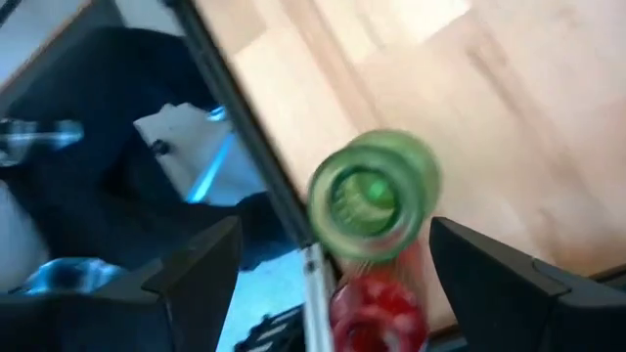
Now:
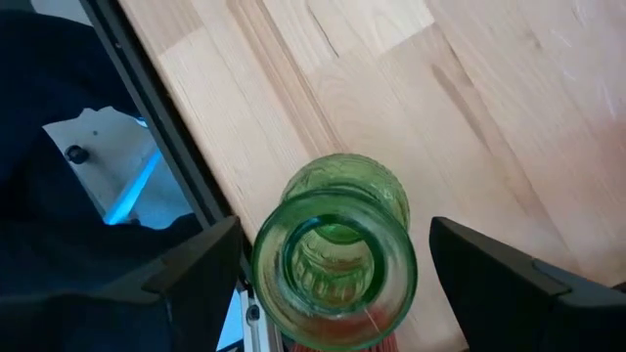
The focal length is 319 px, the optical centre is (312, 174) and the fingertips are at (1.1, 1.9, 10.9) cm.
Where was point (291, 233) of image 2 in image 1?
[338, 174]
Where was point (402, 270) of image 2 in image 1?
[412, 215]
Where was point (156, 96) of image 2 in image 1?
[232, 91]
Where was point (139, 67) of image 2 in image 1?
[218, 68]
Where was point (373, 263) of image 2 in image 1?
[392, 209]
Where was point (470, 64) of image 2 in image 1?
[505, 45]
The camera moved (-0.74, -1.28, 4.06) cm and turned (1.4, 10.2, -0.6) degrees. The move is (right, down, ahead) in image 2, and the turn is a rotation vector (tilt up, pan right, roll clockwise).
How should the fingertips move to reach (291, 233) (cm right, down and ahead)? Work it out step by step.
Match in image 1: (338, 174)
Lens distortion: small
Without the rotation = (338, 174) rotated by (-1.4, -10.2, 0.6) degrees = (281, 182)
Disparity in y = 182 - 233 = -51 px
Pixels from centre = 182 - 174 = 8 px
Depth = (focal length * move down - pixels from centre * move ahead) / disparity = (319 * (-1.28) - 8 * 4.06) / (-51) = (-408.32 - 32.48) / (-51) = -440.8 / (-51) = 8.6 cm
Right of the camera = (x - centre x) * depth / focal length = (291 - 312) * 8.6 / 319 = -0.6 cm
Down from the camera = (y - centre y) * depth / focal length = (233 - 174) * 8.6 / 319 = 1.6 cm
From the fingertips = (right, down, depth) - fingertips = (-0.6, 1.6, 8.6) - (1.1, 1.9, 10.9) = (-1.7, -0.3, -2.3) cm
Would the fingertips close on that exact spot? maybe
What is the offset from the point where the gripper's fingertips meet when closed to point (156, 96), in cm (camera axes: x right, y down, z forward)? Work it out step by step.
Match in image 1: (232, 91)
Lens distortion: small
Without the rotation = (232, 91) rotated by (-1.4, -10.2, 0.6) degrees = (170, 93)
Disparity in x = 170 - 156 = 14 px
Pixels from centre = 170 - 312 = -142 px
Depth = (focal length * move right - pixels from centre * move ahead) / disparity = (319 * (-0.74) - (-142) * 4.06) / 14 = (-236.06 - (-576.52)) / 14 = 340.46 / 14 = 24.3 cm
Right of the camera = (x - centre x) * depth / focal length = (156 - 312) * 24.3 / 319 = -11.9 cm
Down from the camera = (y - centre y) * depth / focal length = (96 - 174) * 24.3 / 319 = -5.9 cm
From the fingertips = (right, down, depth) - fingertips = (-11.9, -5.9, 24.3) - (1.1, 1.9, 10.9) = (-13.0, -7.8, 13.4) cm
Would the fingertips close on that exact spot? no
